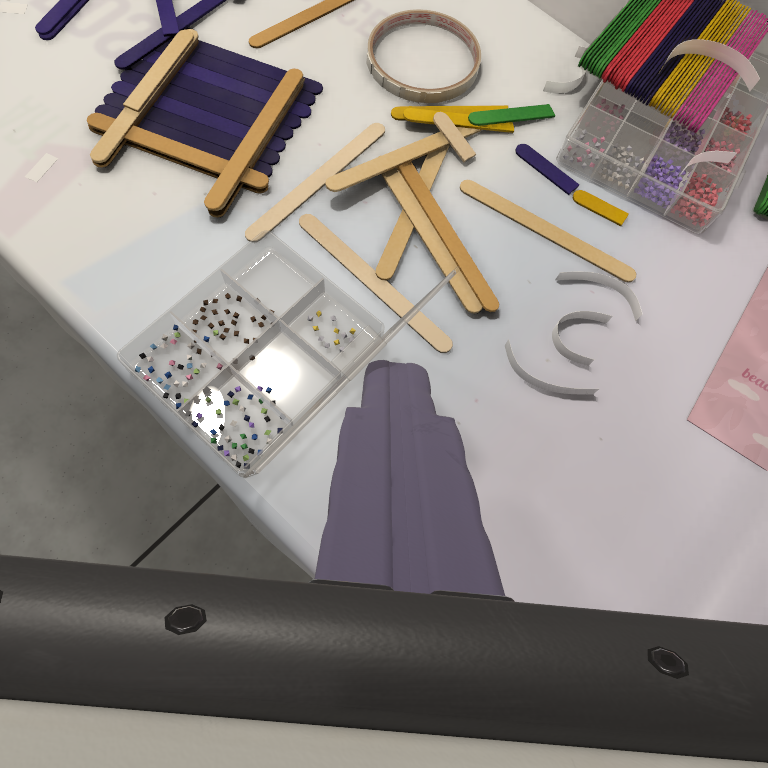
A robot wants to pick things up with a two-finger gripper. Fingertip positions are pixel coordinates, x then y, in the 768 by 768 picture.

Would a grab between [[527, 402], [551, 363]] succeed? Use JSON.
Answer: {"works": true}

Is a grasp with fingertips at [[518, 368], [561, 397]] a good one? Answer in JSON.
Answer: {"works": false, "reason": "too_narrow"}

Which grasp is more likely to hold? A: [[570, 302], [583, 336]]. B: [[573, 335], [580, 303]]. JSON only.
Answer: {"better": "A", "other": "slips"}

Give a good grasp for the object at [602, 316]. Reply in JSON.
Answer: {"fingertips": [[578, 297], [586, 340]]}

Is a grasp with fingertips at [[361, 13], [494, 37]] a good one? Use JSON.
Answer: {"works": false, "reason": "slips"}

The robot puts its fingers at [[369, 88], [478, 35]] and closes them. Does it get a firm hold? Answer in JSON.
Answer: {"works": true}

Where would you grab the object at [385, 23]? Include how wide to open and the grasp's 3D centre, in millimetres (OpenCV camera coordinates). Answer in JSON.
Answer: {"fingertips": [[354, 47], [491, 69]], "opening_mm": 90, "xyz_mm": [25, -211, 375]}

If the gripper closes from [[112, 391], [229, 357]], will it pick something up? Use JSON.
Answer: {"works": false, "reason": "slips"}

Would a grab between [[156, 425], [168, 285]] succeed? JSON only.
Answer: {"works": false, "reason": "slips"}

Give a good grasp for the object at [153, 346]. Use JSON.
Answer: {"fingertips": [[105, 369], [220, 331]]}

